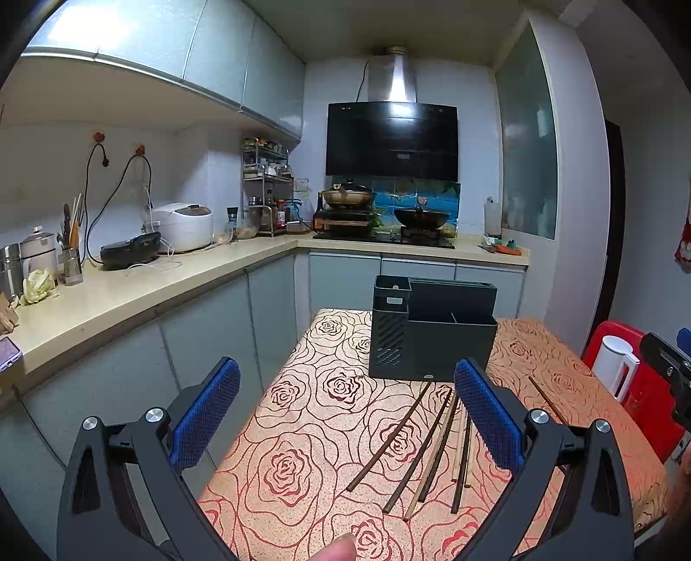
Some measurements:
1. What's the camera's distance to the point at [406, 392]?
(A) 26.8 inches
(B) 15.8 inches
B
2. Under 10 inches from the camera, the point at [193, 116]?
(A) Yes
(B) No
B
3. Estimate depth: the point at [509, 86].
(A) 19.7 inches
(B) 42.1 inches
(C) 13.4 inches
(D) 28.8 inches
B
